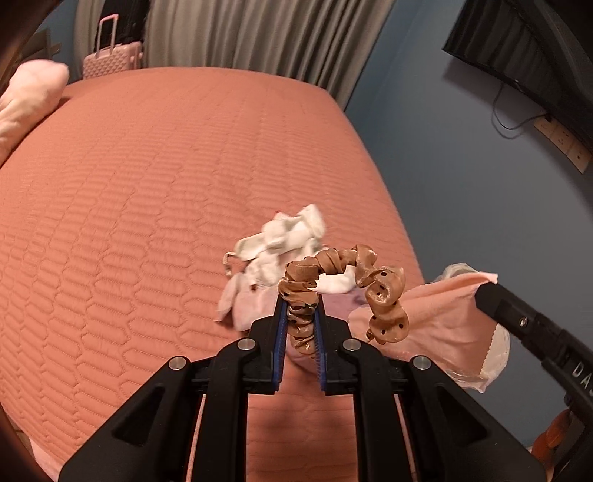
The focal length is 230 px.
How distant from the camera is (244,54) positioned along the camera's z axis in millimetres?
1092

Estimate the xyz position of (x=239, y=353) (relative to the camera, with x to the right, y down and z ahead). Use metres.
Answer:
(-0.022, 0.039, 0.071)

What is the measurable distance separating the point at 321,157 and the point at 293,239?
31.1 centimetres

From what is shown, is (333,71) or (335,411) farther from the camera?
(333,71)

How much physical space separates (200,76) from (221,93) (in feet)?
0.929

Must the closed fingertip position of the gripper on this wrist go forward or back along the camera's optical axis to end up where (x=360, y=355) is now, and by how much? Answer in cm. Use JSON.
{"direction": "back", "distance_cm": 6.1}

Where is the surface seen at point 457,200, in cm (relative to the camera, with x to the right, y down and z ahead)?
(64.3, -17.4, 77.0)

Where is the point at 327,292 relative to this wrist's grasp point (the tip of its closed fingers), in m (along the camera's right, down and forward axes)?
(0.026, 0.015, 0.089)

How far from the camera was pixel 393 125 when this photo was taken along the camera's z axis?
1.199 metres

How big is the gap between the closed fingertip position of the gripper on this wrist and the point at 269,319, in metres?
0.037

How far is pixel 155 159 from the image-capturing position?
339mm

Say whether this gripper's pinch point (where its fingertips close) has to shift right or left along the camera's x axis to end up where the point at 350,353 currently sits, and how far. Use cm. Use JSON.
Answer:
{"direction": "right", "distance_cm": 1.7}

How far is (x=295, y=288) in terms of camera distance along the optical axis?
110 millimetres

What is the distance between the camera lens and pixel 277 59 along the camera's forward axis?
3.645ft

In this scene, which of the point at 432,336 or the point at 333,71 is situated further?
the point at 333,71

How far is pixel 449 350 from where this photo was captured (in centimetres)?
10.6

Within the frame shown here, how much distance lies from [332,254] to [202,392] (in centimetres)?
8.1

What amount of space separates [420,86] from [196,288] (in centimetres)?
139.6

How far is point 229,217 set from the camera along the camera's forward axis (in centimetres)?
31.0

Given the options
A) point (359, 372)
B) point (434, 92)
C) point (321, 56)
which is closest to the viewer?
point (359, 372)

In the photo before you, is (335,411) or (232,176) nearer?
(335,411)

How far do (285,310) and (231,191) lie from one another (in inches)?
11.07

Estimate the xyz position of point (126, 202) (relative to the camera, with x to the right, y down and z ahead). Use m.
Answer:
(-0.267, -0.061, 0.271)

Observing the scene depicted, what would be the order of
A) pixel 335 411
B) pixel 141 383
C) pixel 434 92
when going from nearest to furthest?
pixel 141 383
pixel 335 411
pixel 434 92

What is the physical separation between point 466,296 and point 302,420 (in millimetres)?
192

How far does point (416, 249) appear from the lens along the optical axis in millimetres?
999

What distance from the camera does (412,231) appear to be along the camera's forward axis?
3.403 ft
